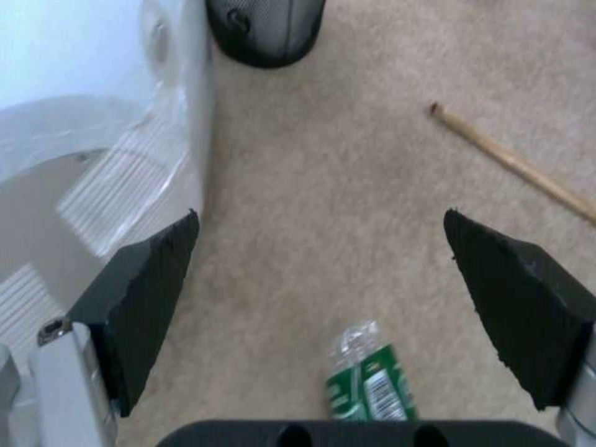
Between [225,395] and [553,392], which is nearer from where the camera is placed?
[553,392]

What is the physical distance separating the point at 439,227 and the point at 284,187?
0.192 m

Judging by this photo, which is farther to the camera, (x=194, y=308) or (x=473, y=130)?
(x=473, y=130)

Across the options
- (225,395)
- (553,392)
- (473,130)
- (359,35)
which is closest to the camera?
(553,392)

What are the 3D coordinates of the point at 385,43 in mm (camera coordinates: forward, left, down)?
(517, -157, -234)

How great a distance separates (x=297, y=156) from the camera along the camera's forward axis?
1.286ft

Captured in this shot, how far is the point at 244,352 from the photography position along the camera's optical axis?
284 millimetres

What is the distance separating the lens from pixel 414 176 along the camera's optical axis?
15.33 inches

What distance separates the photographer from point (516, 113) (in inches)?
17.94

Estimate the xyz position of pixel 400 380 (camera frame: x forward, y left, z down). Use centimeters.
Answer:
(24.3, -8.6, 9.7)

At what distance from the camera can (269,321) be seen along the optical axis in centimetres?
29.9

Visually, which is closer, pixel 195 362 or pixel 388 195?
pixel 195 362

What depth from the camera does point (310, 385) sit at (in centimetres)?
27.5

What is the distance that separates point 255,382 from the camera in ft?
0.900

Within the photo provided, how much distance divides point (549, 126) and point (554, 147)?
0.114 ft

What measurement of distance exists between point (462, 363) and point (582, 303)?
0.256 meters

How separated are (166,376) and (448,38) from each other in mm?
592

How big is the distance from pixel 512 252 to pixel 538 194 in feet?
1.310

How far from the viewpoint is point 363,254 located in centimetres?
33.7

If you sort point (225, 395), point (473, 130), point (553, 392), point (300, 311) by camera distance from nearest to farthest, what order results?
1. point (553, 392)
2. point (225, 395)
3. point (300, 311)
4. point (473, 130)

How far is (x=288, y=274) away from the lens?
12.66 inches

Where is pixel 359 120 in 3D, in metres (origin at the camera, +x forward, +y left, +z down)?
(0.427, -0.092, -0.109)

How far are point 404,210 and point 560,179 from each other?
23.5 centimetres
